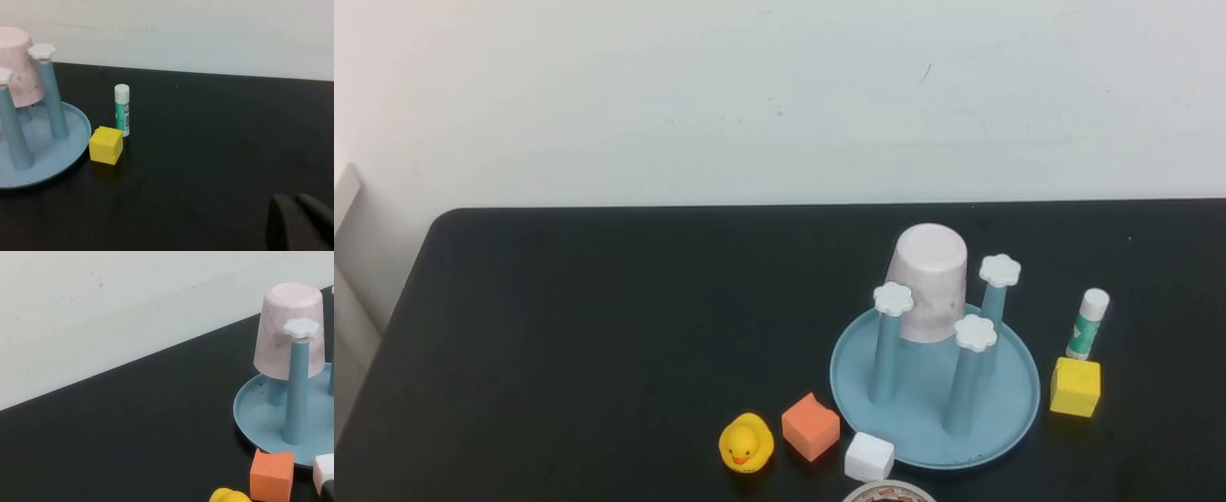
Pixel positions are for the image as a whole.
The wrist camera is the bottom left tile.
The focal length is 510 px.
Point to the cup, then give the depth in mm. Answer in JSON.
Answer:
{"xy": [274, 331], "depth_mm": 497}

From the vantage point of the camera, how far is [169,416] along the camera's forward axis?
0.581 meters

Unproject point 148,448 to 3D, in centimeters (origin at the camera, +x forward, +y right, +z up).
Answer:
(53.7, -1.9, -7.6)

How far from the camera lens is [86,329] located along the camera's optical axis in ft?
2.067

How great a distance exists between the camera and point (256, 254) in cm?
71.6

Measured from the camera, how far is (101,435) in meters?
0.561

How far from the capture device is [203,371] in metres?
0.660

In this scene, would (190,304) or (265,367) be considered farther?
(190,304)

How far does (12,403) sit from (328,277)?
20.29 inches

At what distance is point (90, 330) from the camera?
0.634 metres

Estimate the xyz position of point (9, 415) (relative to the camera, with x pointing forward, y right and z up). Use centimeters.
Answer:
(60.3, -18.5, -4.6)

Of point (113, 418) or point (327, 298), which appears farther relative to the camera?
point (327, 298)

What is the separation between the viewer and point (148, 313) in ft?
2.188

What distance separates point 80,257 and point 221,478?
29.3 centimetres

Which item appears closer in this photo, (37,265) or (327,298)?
(37,265)

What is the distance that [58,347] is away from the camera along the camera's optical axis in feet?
2.040

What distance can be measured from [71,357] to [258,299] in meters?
0.294

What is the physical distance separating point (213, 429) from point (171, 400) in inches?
2.89
